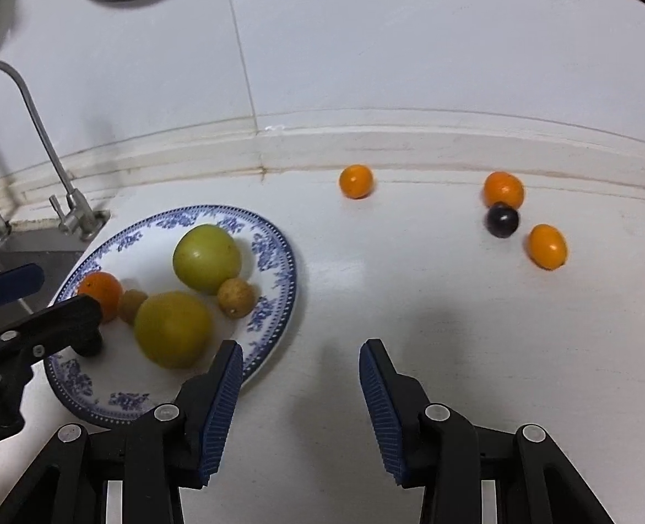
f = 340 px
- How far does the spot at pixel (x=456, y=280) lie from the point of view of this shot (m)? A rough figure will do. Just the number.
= 0.24
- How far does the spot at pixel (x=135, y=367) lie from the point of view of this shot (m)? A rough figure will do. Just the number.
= 0.20
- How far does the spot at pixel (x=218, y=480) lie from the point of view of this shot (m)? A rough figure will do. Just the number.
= 0.15
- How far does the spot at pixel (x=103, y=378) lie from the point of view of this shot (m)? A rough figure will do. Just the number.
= 0.19
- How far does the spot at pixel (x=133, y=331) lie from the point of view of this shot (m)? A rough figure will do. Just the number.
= 0.22
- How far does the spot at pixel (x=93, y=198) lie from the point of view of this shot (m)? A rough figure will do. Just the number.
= 0.39
